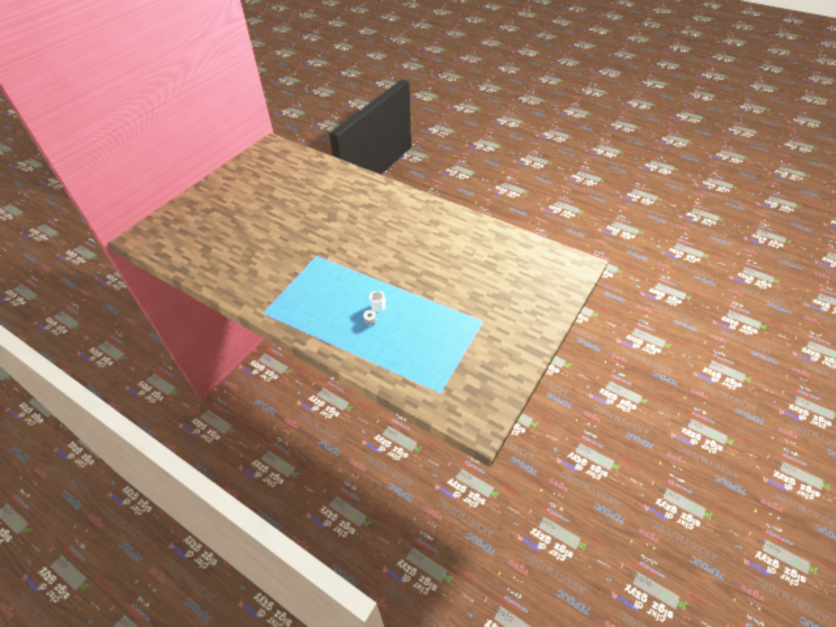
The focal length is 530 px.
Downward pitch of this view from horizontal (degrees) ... 50 degrees
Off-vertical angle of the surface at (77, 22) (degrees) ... 0 degrees
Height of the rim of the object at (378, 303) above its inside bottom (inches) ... 1.2 inches
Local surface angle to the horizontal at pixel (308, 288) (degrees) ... 0 degrees
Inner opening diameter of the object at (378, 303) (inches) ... 1.1 inches
